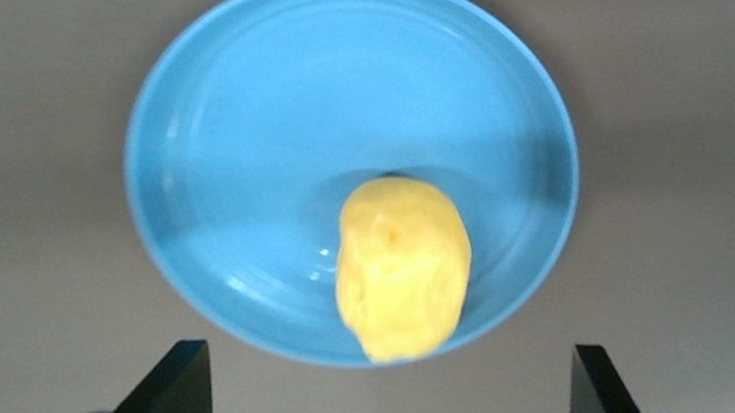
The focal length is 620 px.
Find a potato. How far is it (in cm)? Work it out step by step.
Location: (404, 267)
Opposite edges: (403, 177), (403, 358)
Apparent span = 358 - 177 = 181 px
Physical span ~ 8.3 cm
Distance from the camera = focal length * physical span / apparent span = 620 * 8.3 / 181 = 28.4 cm
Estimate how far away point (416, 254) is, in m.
0.26
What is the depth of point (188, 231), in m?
0.29
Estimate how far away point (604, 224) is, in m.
0.31
